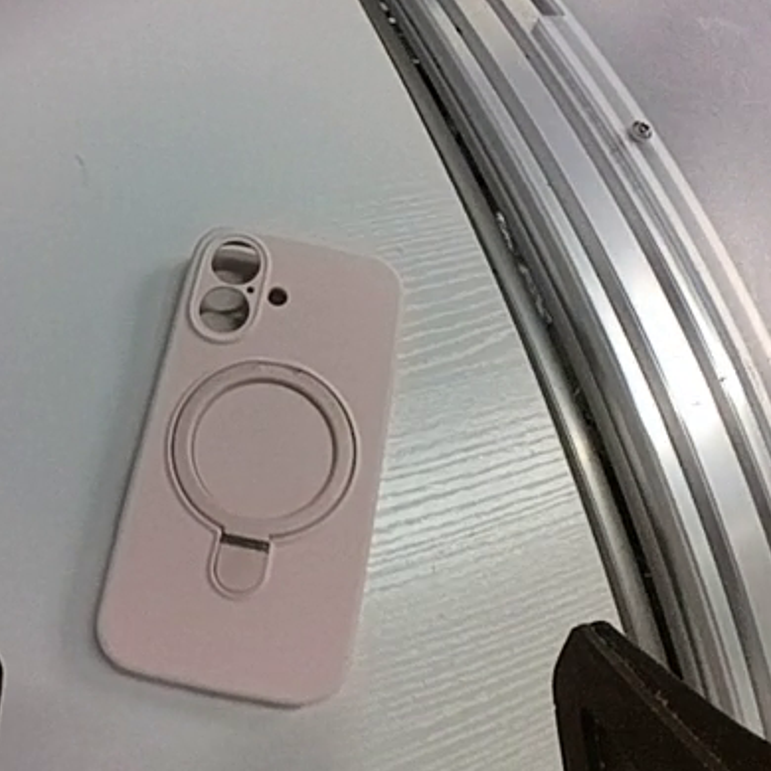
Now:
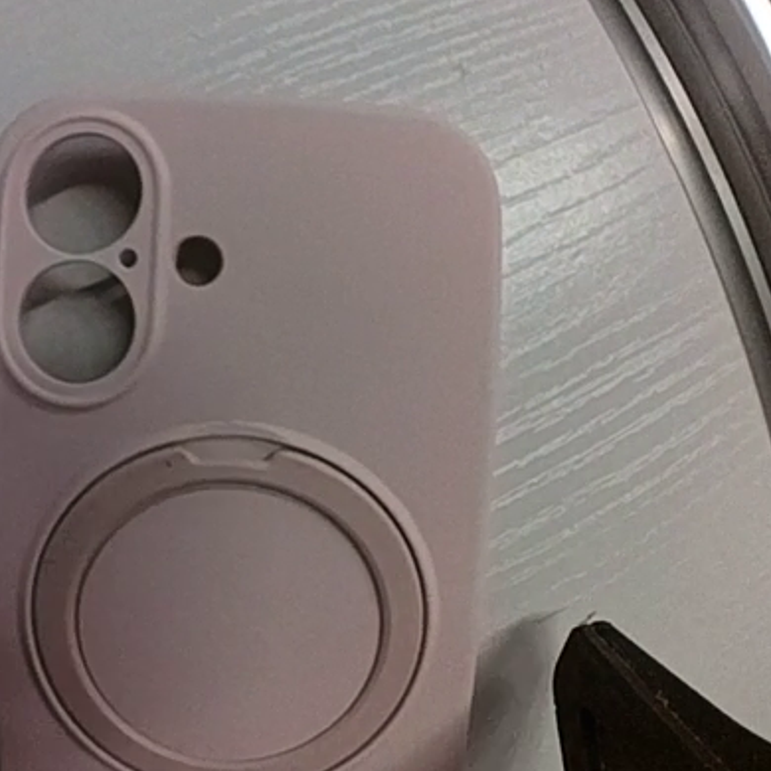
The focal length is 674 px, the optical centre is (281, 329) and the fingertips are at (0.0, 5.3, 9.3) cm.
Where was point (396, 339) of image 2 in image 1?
[352, 337]
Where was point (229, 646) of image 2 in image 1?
[263, 452]
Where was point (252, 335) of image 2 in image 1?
[295, 326]
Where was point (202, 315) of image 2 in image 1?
[275, 316]
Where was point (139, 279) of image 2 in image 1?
[253, 298]
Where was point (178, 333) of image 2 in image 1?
[265, 321]
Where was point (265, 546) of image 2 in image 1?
[288, 408]
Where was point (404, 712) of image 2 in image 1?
[339, 506]
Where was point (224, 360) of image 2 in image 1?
[282, 333]
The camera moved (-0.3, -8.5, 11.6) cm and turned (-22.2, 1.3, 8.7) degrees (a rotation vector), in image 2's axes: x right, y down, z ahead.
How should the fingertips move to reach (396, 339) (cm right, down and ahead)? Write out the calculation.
In image 1: (352, 337)
Lens distortion: small
With the camera's turn undone = (352, 337) rotated by (22.2, -1.3, -8.7) degrees = (321, 54)
Shift in y = 54 - 339 = -285 px
Pixels from centre = 54 - 329 = -275 px
Depth = (focal length · move down - pixels from centre · move ahead) / shift = (674 · (-8.5) - (-275) · 11.6) / (-285) = (-5729 - (-3190)) / (-285) = -2539 / (-285) = 8.9 cm
Right of the camera = (x - centre x) · depth / focal length = (396 - 281) · 8.9 / 674 = 1.5 cm
Down from the camera = (y - centre y) · depth / focal length = (339 - 329) · 8.9 / 674 = 0.1 cm
From the fingertips = (right, down, depth) - fingertips = (1.5, 0.1, 8.9) - (0.0, 5.3, 9.3) = (1.5, -5.2, -0.4) cm
Between the fingers? no
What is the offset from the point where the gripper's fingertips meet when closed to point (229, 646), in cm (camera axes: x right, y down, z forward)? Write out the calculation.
In image 1: (263, 452)
Lens distortion: noticeable, but triangulation still works here
With the camera's turn undone = (263, 452) rotated by (22.2, -1.3, -8.7) degrees = (246, 191)
Shift in y = 191 - 646 = -455 px
Pixels from centre = 191 - 329 = -138 px
Depth = (focal length · move down - pixels from centre · move ahead) / shift = (674 · (-8.5) - (-138) · 11.6) / (-455) = (-5729 - (-1600.8)) / (-455) = -4128.2 / (-455) = 9.1 cm
Right of the camera ≈ -0.8 cm
Down from the camera ≈ 4.6 cm
From the fingertips = (right, down, depth) - fingertips = (-0.8, 4.6, 9.1) - (0.0, 5.3, 9.3) = (-0.8, -0.7, -0.2) cm
Between the fingers? yes
